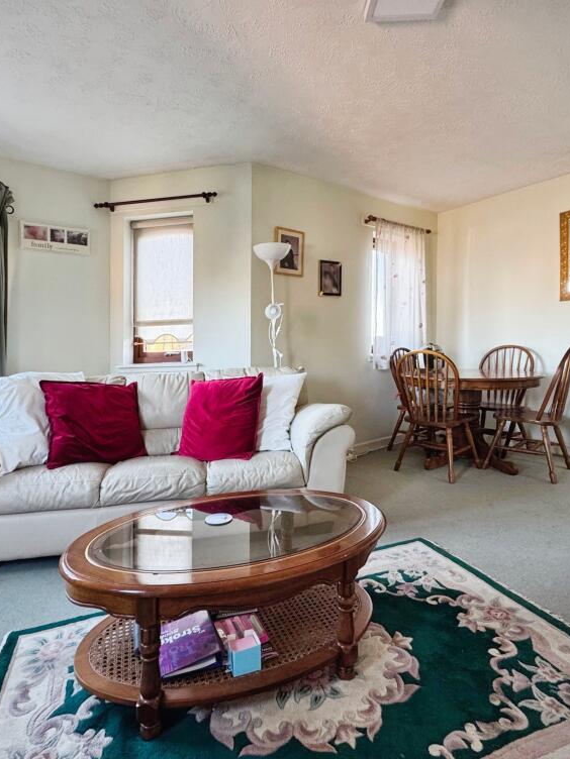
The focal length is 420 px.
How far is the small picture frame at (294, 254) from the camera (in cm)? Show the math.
Edges: (289, 228), (287, 275)
True span ≈ 37.2 cm
Span in pixels = √((289 - 287)² + (275 - 228)²) = 47 px
Depth = focal length · true span / span in pixels = 420 · 37.2 / 47 = 332.4 cm
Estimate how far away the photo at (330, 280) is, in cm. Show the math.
Edges: (330, 260), (330, 296)
True span ≈ 31.1 cm
Span in pixels = 296 - 260 = 36 px
Depth = focal length · true span / span in pixels = 420 · 31.1 / 36 = 362.8 cm
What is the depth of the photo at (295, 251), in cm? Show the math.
Edges: (289, 228), (289, 275)
True span ≈ 37.4 cm
Span in pixels = 275 - 228 = 47 px
Depth = focal length · true span / span in pixels = 420 · 37.4 / 47 = 334.2 cm
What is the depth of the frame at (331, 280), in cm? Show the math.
Edges: (330, 260), (330, 296)
True span ≈ 31.1 cm
Span in pixels = 296 - 260 = 36 px
Depth = focal length · true span / span in pixels = 420 · 31.1 / 36 = 362.8 cm
